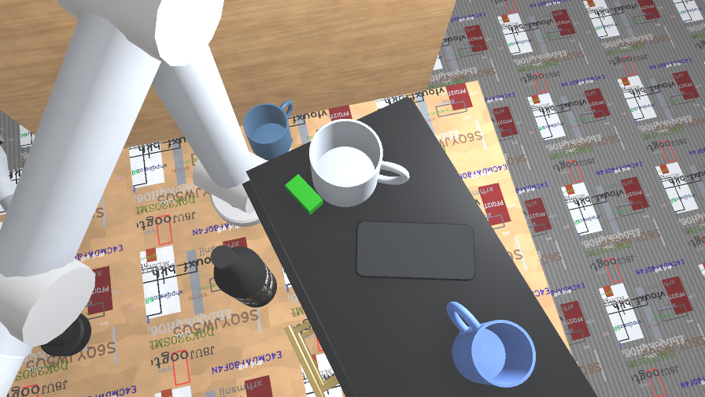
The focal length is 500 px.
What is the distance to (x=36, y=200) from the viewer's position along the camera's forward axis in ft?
1.590

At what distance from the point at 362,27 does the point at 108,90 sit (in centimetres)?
81.4

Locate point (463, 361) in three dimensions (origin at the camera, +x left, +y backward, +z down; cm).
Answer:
(-12.0, -54.1, 17.6)

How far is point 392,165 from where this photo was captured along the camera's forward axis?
583 mm

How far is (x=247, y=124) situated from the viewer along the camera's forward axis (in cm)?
97.8

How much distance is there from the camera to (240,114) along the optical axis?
141.8cm

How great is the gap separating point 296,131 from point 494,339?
0.616m

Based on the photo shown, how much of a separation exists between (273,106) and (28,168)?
535mm

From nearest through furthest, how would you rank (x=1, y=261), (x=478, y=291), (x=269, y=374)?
(x=1, y=261) → (x=478, y=291) → (x=269, y=374)

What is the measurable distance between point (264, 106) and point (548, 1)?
141.8cm

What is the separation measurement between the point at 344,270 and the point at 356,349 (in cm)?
9.4

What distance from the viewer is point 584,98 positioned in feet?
5.832

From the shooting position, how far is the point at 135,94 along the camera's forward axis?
0.470 meters

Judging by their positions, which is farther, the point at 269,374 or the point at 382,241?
the point at 269,374

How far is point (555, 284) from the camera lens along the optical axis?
157.2 centimetres

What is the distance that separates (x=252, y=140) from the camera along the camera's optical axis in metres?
0.946

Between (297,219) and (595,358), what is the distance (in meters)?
1.272

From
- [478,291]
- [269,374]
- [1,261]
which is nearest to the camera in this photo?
[1,261]

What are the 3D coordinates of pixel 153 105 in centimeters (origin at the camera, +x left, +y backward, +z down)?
(50.9, -127.5, -23.6)

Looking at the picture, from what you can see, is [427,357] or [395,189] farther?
[395,189]

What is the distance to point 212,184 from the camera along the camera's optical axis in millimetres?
850

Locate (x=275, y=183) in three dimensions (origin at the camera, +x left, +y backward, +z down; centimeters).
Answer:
(9.9, -64.6, -1.9)
